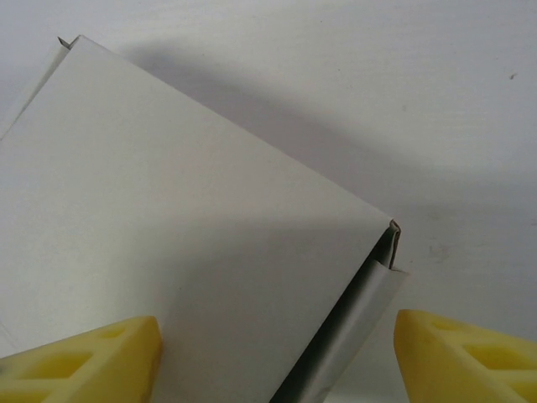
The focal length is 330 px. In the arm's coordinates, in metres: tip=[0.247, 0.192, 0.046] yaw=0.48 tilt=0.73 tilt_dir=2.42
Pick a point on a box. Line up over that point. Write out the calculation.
Box: at (146, 207)
Spot straight below the gripper: (273, 325)
Offset right in the picture ≈ -0.034 m
Offset up in the picture ≈ 0.034 m
Picture right, in the arm's axes = (cos(yaw), sin(yaw)) = (cos(0.48), sin(0.48)) = (0.887, 0.462)
Picture up, in the arm's axes = (-sin(yaw), cos(yaw)) = (-0.462, 0.887)
Move = offset right × picture right + offset up × picture up = -0.034 × (0.887, 0.462) + 0.034 × (-0.462, 0.887) = (-0.046, 0.014) m
Goal = tip + move = (0.247, 0.192) + (-0.046, 0.014) = (0.201, 0.206) m
Length of the move = √((-0.046)² + 0.014²) = 0.048 m
Lined up before moving (within 0.02 m)? 0.048 ≥ 0.02, so no
